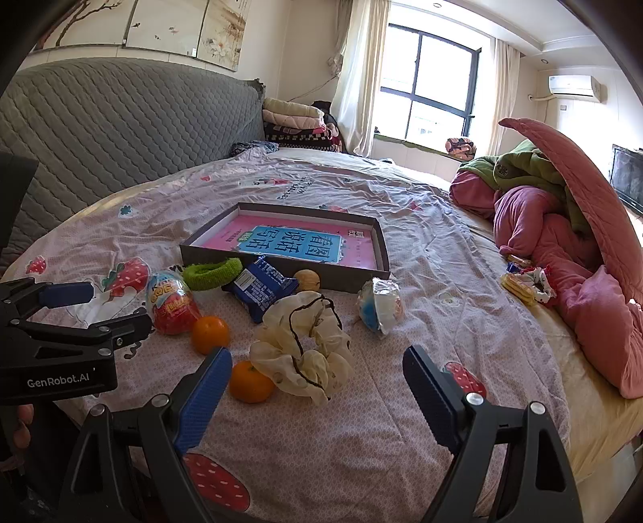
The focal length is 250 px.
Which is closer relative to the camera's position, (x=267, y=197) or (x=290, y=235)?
(x=290, y=235)

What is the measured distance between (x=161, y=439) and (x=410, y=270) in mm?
384

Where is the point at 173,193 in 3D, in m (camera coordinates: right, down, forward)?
(-0.419, -0.253, 0.587)

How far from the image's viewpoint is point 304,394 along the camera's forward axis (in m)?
0.155

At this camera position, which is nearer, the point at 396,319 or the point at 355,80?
the point at 396,319

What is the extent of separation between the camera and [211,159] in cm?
112.2

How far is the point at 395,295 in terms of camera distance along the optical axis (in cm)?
24.5

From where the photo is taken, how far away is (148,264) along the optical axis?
30.3 centimetres

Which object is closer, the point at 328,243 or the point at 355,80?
the point at 328,243

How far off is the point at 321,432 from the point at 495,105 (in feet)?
11.159

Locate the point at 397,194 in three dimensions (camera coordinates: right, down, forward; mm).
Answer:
(269, -301, 788)

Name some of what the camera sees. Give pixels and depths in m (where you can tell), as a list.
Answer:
- shallow grey box [335, 277]: 0.312 m
- cream scrunchie [306, 346]
- blue snack packet [261, 287]: 0.266 m
- small brown ball [308, 279]: 0.293 m
- green hair band [212, 273]

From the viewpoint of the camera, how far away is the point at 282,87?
7.226 feet

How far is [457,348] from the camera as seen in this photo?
0.249 m

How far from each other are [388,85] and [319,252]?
3553 mm

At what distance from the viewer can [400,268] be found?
0.386m

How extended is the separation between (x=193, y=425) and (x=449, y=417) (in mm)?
84

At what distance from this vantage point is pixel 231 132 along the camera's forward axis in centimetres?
125.5
